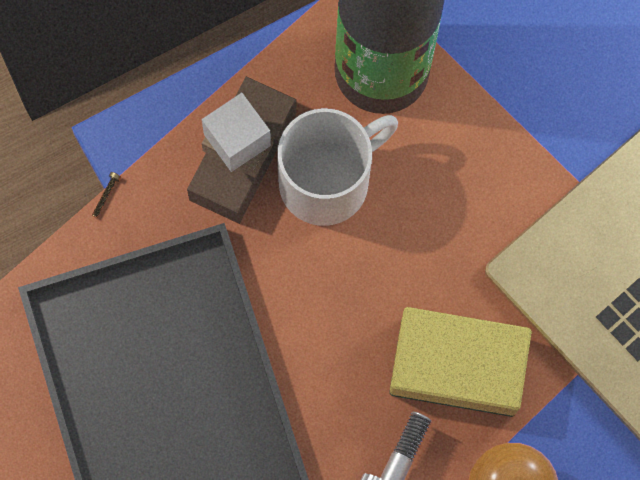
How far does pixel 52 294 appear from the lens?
5.294ft

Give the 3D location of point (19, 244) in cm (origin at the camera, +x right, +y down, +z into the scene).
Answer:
(-37.8, 0.6, 228.0)

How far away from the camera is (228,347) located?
5.260 ft

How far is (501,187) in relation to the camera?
5.405 feet

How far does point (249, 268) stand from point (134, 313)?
0.361 ft

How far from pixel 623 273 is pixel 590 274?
30 millimetres

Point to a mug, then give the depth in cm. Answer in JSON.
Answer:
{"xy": [328, 164], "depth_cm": 164.7}

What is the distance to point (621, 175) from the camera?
1.639 metres

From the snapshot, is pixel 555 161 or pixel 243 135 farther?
pixel 555 161

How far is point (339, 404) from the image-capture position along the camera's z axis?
5.232ft

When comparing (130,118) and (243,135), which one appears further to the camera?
(130,118)

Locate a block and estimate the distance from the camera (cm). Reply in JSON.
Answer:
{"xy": [236, 132], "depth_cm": 154.8}

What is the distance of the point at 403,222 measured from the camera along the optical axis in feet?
5.374

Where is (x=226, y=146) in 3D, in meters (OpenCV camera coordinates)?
(-0.080, -0.080, 1.545)

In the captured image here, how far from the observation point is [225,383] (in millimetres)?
1595

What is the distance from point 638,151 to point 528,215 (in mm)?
116

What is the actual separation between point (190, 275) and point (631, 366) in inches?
15.68

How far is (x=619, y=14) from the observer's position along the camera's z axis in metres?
1.693
